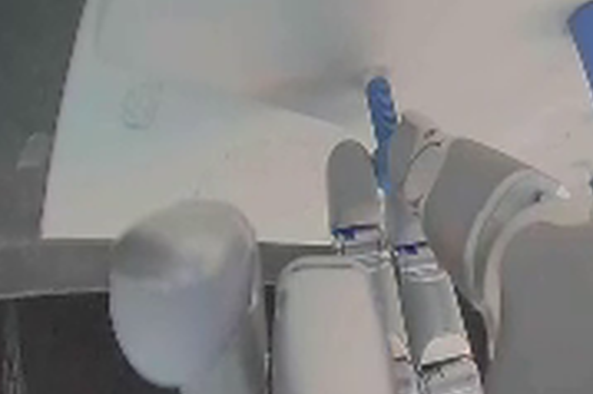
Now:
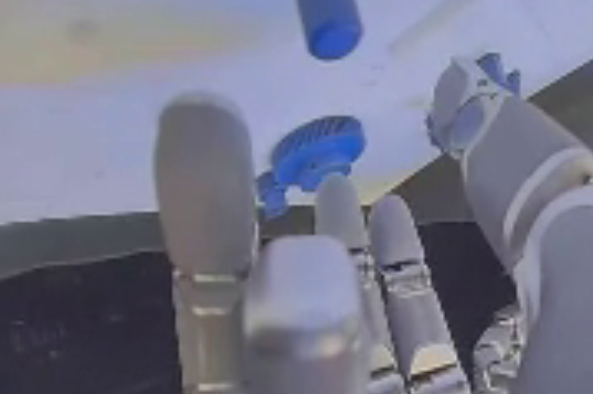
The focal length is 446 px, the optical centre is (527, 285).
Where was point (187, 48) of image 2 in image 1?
[441, 101]
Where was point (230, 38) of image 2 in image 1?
[478, 97]
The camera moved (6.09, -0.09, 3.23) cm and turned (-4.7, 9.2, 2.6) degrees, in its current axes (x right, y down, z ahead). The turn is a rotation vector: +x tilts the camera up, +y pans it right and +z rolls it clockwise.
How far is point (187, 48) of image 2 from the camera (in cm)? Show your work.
Same point in image 1: (441, 101)
Lens distortion: too large to triangulate
Depth ≈ 12.7 cm
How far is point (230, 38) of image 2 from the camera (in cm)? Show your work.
Same point in image 1: (478, 97)
Lens distortion: too large to triangulate
Depth ≈ 13.7 cm
